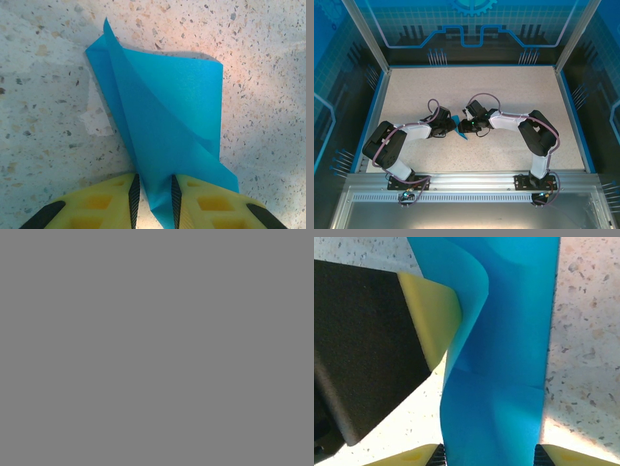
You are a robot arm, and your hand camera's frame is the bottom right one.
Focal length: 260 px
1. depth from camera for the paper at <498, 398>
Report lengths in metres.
0.123
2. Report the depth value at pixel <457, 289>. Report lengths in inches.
4.7
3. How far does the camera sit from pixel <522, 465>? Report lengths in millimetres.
119
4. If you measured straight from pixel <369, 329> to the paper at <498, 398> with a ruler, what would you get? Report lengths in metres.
0.068
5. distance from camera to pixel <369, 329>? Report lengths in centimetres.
8.1
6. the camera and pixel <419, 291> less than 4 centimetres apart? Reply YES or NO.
NO.
